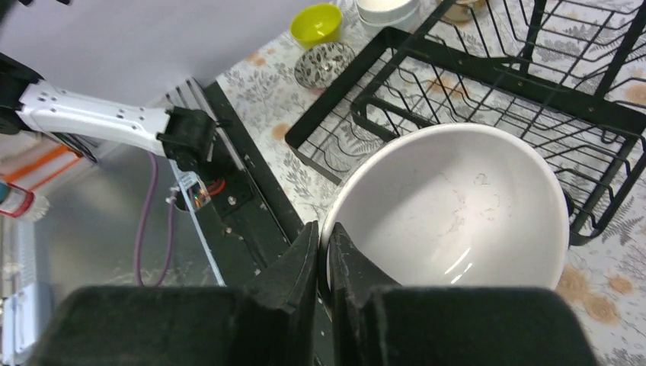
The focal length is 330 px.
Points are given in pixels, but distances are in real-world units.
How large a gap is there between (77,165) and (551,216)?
0.930m

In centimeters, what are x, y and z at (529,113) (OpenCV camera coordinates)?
(31.9, -11.5, 51.1)

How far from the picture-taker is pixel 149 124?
495mm

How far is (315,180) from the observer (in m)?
0.566

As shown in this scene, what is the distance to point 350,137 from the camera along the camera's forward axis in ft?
1.919

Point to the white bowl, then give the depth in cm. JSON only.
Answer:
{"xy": [457, 207], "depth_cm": 16.9}

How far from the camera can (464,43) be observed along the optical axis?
0.606m

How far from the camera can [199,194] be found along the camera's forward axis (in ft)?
2.039

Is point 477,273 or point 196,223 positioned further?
point 196,223

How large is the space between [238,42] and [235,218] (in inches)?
18.29

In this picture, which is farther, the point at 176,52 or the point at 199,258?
the point at 176,52

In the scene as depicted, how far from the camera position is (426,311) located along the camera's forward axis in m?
0.032

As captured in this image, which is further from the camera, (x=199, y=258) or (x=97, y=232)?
(x=97, y=232)

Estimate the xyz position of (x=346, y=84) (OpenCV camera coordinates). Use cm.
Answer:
(3.6, -18.4, 59.0)

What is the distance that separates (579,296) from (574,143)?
217mm

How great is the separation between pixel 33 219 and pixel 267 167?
55.5cm

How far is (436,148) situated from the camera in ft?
0.482

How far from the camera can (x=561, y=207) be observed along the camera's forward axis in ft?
0.461
